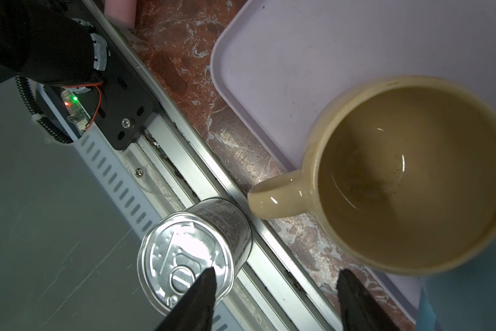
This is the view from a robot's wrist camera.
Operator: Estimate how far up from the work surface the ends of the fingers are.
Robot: I'd estimate 11.0 centimetres.
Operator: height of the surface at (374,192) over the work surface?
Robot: It's 1.6 centimetres up.
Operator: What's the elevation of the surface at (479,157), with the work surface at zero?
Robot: Its height is 8.3 centimetres.
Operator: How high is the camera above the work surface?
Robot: It's 19.9 centimetres up.
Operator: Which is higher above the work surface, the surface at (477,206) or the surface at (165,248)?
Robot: It's the surface at (477,206).
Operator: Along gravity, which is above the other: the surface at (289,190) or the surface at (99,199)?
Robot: The surface at (289,190) is higher.
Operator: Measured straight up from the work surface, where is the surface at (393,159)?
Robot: Its height is 1.9 centimetres.
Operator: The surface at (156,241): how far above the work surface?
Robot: It's 6.2 centimetres up.
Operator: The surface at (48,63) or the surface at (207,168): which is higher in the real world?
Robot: It's the surface at (48,63).
